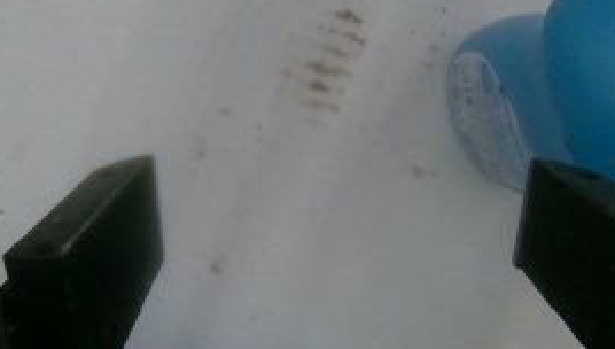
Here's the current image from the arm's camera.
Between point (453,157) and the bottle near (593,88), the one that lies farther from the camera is point (453,157).
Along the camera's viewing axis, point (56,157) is 32.4 centimetres out.
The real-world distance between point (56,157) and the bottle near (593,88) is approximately 30.8 centimetres.
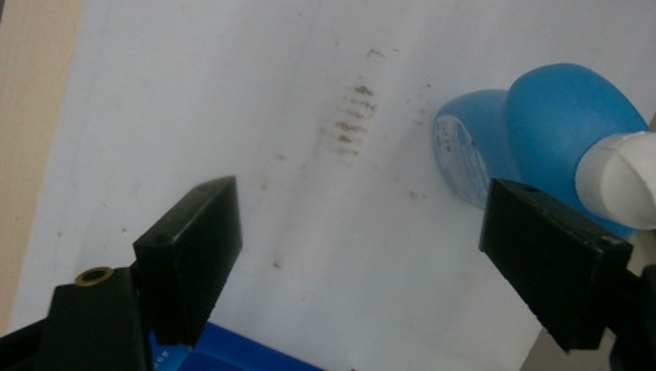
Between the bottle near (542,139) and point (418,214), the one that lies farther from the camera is point (418,214).
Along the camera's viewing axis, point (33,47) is 31.1 centimetres out.
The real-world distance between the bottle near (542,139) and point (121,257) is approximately 36.5 centimetres.
